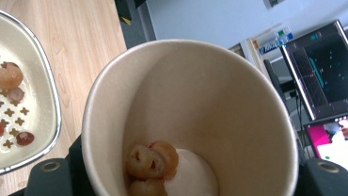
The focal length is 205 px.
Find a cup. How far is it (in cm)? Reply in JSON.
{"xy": [222, 108], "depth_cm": 11.1}
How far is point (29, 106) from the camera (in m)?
0.195
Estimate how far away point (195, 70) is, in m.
0.104
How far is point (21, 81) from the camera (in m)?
0.185
